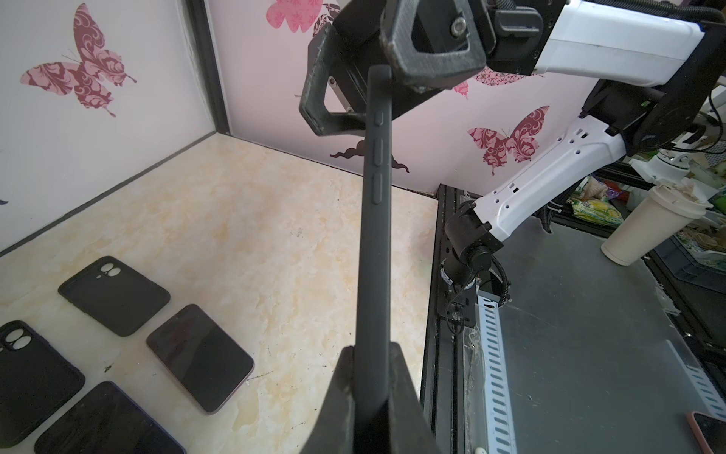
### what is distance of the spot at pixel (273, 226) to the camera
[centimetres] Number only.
55.0

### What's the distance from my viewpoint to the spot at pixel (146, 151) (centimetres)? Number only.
64.5

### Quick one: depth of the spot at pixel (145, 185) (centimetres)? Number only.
57.8

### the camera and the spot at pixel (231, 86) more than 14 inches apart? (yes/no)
yes

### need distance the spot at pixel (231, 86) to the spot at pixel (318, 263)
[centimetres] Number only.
61.9

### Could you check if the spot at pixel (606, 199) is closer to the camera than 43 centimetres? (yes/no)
no

